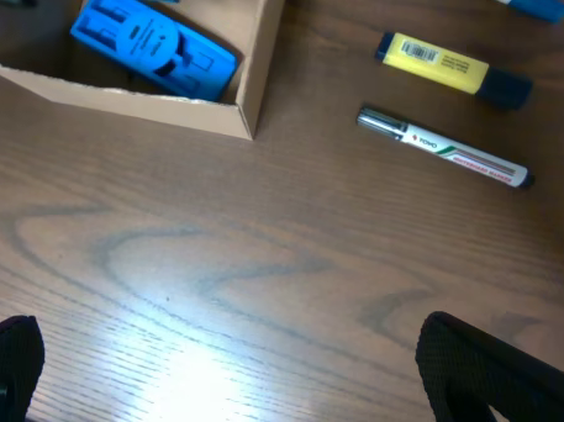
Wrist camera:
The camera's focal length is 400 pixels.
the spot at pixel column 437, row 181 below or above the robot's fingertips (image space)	above
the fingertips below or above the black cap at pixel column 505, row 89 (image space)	below
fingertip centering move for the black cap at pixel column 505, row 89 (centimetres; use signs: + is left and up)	[-21.0, +2.1]
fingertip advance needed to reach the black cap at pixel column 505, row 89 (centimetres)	23.8
